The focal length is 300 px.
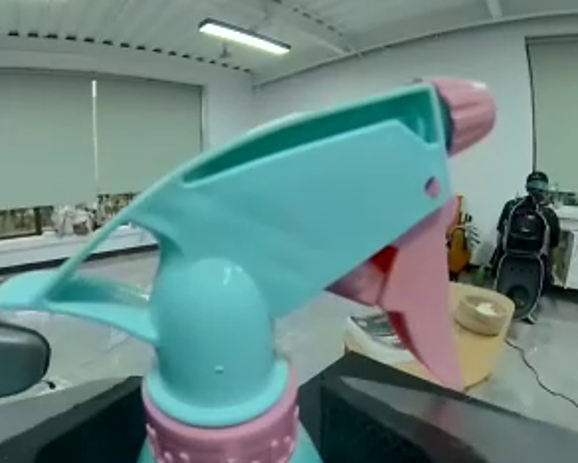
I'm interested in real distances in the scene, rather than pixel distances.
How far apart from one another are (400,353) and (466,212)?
9.430 feet

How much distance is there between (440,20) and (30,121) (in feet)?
15.99

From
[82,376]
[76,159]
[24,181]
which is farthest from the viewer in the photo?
[76,159]

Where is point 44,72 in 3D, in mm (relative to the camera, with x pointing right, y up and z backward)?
(-2911, 2002, -2653)

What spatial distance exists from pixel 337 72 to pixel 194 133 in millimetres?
2283

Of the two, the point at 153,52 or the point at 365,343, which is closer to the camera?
the point at 365,343

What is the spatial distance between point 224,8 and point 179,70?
1.49m

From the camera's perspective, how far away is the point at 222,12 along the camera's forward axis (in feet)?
9.16

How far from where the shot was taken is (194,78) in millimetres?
4064

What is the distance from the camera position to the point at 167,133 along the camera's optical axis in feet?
13.11

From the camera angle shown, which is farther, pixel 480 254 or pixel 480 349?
pixel 480 254

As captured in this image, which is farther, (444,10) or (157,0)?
(444,10)

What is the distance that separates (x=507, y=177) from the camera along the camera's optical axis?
2.84 metres

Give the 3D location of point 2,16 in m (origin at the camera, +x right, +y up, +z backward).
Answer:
(-2.794, 2.250, -1.787)

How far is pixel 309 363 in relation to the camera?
1.59 m

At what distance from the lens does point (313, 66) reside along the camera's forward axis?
13.185 feet

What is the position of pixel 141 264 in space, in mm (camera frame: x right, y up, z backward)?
(-1704, -386, -3184)

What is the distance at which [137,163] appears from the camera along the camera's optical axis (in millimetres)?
3748

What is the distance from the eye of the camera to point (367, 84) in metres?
3.68

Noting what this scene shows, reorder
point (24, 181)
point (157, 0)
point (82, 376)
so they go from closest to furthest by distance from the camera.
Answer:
point (82, 376)
point (157, 0)
point (24, 181)

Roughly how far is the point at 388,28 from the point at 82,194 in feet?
14.34

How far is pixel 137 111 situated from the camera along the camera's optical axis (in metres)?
3.63

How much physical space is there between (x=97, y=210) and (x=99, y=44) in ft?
7.29
